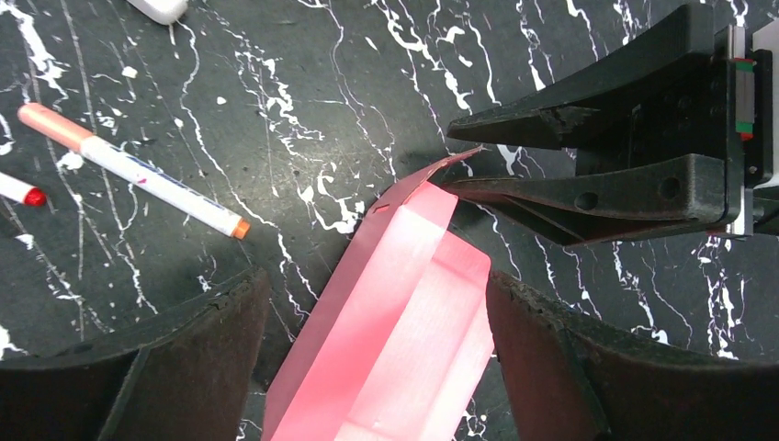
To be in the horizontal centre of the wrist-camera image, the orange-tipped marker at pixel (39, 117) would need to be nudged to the right.
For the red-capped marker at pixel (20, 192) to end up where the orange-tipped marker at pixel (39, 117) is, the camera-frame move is 0.7cm to the right, 3.8cm up and 0.2cm forward.
